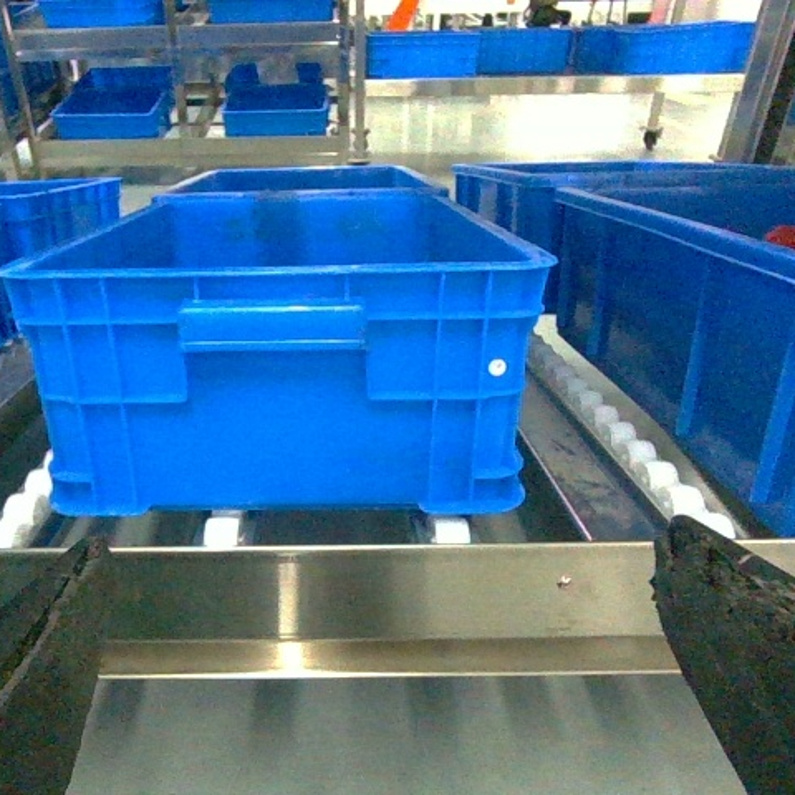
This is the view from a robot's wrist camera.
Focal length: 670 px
<question>What is the depth gap between the gripper fingertips and the blue crate at (327, 348), along the approach direction only? (Unit: millimetres) Leave out the unit.</question>
<answer>258</answer>
